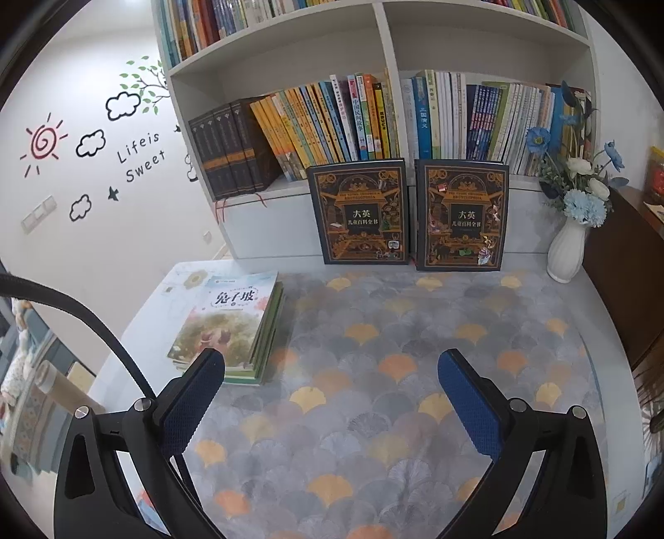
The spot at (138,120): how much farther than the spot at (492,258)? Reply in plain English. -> Around 67.9 centimeters, I think.
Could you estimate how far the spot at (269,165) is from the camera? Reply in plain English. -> Depth: 56.6 centimeters.
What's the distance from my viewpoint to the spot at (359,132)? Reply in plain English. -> Looks like 47.8 centimeters.
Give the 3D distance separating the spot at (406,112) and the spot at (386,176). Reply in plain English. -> It comes to 15.1 centimeters.
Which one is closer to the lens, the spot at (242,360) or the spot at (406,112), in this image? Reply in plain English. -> The spot at (242,360) is nearer the lens.
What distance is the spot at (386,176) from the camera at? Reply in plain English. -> I'd estimate 45.5 centimeters.
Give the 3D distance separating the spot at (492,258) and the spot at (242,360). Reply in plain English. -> 52.4 centimeters
